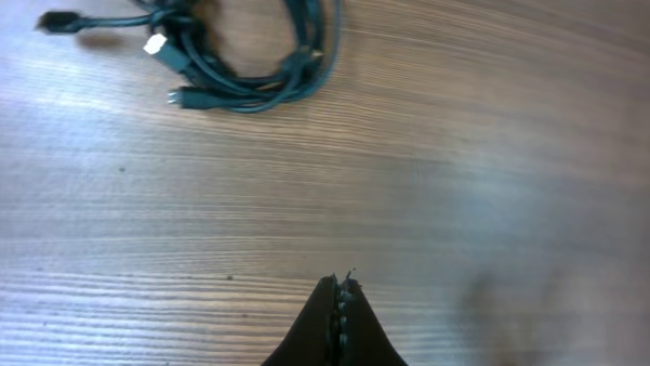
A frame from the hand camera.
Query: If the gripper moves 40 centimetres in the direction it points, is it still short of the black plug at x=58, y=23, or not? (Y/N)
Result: N.
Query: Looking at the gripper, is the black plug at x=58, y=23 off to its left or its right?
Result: I'm going with left.
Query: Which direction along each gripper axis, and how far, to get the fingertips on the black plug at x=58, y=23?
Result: The gripper should go 19.0 centimetres left, 5.9 centimetres up and 18.2 centimetres forward.
